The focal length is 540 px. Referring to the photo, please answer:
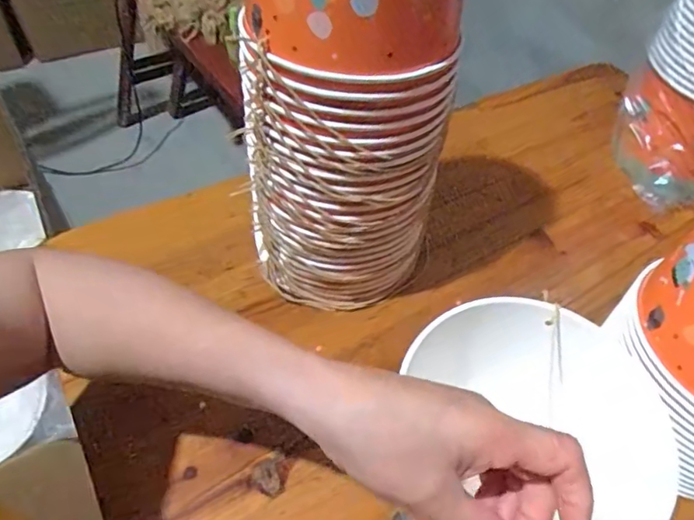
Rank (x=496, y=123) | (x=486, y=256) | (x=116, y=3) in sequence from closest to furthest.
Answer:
(x=486, y=256)
(x=496, y=123)
(x=116, y=3)

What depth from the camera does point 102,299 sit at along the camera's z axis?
1.072ft

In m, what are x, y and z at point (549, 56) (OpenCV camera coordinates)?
(0.374, -0.376, 0.965)

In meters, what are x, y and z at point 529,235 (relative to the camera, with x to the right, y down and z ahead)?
(0.205, -0.028, 0.598)

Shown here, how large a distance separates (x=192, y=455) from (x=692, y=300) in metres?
0.374

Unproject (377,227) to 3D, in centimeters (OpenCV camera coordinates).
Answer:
(2.5, -2.7, 44.6)

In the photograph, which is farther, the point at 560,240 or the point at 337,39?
the point at 560,240

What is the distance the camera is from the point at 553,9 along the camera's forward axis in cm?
92.2

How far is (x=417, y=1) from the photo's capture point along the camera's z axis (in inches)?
12.74

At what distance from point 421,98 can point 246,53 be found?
121mm

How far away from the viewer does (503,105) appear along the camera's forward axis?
0.749m

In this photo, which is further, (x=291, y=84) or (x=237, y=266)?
(x=237, y=266)

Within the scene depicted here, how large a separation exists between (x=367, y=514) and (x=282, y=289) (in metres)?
0.211

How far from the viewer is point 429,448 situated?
0.788 ft

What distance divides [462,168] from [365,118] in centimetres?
33.4

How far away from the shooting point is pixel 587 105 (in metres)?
0.761

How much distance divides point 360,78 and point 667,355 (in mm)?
283

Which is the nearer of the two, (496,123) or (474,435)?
(474,435)

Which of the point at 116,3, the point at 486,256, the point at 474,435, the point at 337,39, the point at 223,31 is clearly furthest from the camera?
the point at 116,3

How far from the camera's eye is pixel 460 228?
1.978 feet

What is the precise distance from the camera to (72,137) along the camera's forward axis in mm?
1697

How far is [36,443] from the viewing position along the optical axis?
2.243 feet

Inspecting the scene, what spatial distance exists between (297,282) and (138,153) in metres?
1.316
